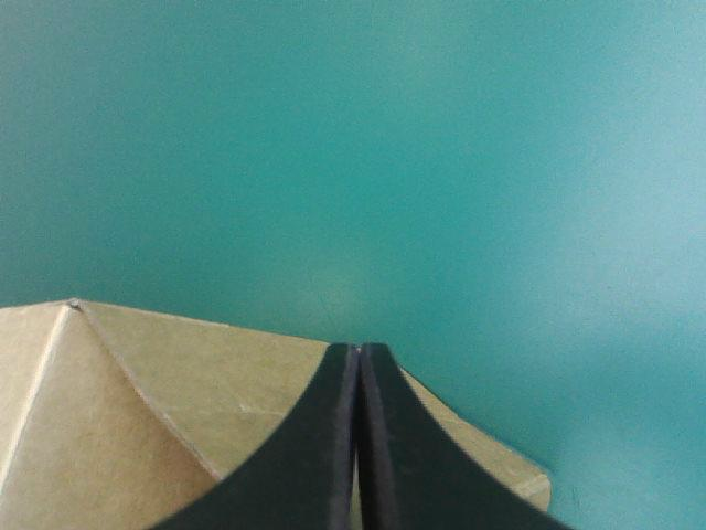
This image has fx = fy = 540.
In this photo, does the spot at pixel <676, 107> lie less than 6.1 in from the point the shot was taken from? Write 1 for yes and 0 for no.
0
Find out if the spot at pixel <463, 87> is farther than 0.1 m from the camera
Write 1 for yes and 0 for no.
1
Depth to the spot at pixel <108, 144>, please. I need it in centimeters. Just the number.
46.2
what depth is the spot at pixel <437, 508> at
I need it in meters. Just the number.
0.063
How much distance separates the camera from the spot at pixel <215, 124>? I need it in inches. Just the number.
15.6
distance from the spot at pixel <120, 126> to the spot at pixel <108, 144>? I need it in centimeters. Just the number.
1.9
